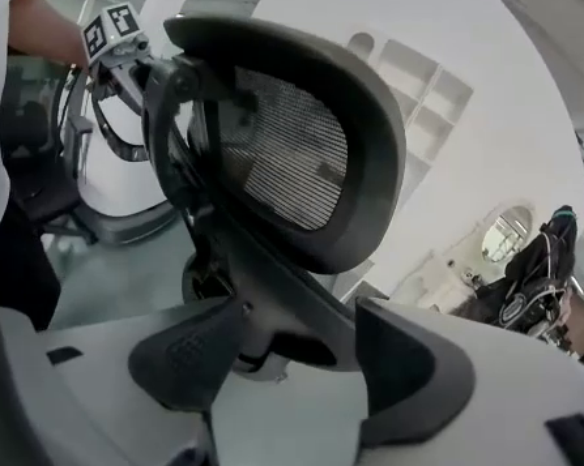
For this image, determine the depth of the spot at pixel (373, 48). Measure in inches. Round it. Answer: 38 inches.
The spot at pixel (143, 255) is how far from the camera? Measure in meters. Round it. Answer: 1.06 meters.
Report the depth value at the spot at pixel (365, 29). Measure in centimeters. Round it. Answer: 89 centimeters.
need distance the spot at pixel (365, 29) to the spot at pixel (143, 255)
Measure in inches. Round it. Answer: 83 inches.
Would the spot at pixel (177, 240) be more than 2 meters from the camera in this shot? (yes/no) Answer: No.
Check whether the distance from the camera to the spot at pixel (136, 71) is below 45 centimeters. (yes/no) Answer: Yes.
